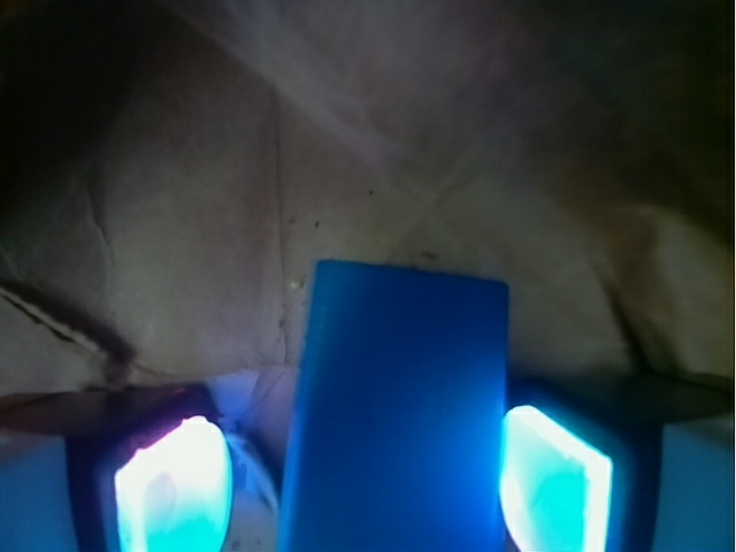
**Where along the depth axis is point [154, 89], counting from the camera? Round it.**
8 cm or so.

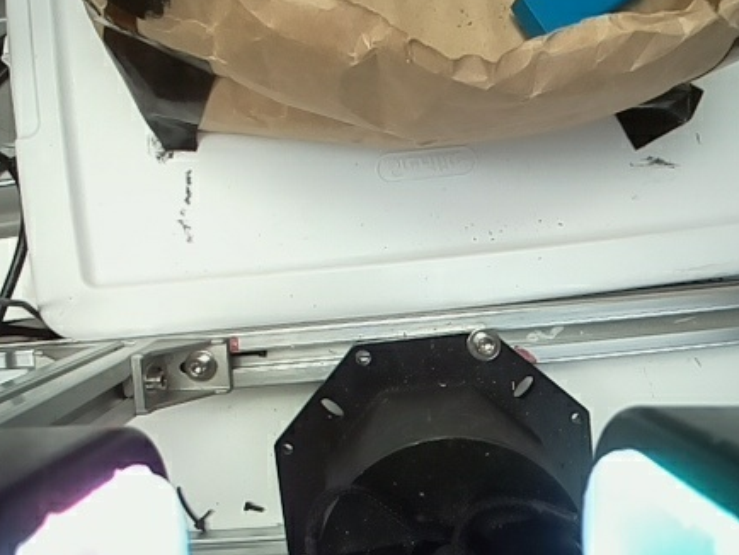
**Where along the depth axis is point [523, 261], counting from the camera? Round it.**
29 cm or so.

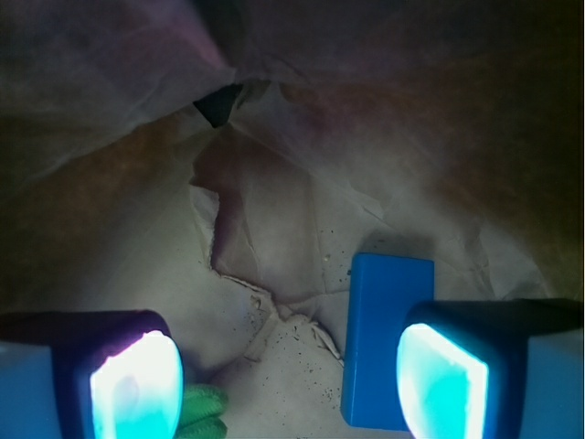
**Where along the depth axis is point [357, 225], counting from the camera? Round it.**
14 cm or so.

